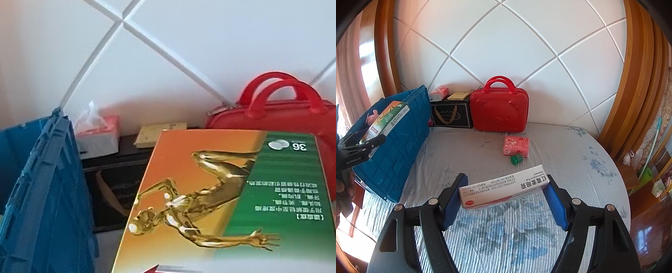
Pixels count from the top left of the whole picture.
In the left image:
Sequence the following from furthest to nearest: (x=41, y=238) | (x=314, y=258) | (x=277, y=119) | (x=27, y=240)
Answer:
(x=277, y=119), (x=41, y=238), (x=27, y=240), (x=314, y=258)

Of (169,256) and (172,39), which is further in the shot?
(172,39)

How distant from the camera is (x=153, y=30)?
0.638m

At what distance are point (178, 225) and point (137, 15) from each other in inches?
23.15

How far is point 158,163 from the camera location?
15.3 cm

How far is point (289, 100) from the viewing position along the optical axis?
24.67 inches

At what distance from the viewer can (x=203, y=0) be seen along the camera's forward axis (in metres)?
0.614

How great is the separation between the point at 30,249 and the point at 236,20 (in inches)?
22.87

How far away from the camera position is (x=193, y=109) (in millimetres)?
707

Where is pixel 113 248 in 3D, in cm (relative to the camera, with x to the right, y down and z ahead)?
(-12.1, 23.1, 62.9)

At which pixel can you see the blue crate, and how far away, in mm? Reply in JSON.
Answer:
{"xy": [36, 258], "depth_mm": 241}

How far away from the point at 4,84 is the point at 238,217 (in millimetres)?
707

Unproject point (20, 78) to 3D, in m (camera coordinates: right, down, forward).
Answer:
(-0.344, -0.144, 0.663)

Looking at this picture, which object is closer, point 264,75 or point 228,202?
point 228,202

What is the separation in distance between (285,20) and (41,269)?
0.649 metres

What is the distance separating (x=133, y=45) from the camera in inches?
25.61

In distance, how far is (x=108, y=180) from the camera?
62.3 centimetres

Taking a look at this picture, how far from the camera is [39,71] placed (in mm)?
660
